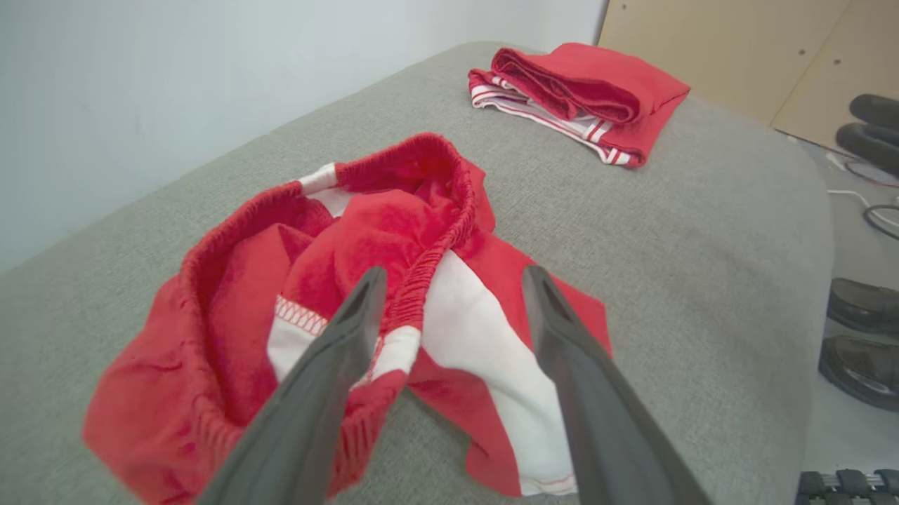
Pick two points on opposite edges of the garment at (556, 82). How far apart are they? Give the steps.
True span ≈ 17.9 cm
Edge pixels: (494, 56), (662, 128)
Span in pixels = √((662 − 494)² + (128 − 56)²) = 183 px
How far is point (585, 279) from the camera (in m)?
0.215
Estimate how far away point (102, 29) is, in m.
0.299
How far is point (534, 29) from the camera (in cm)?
85.3
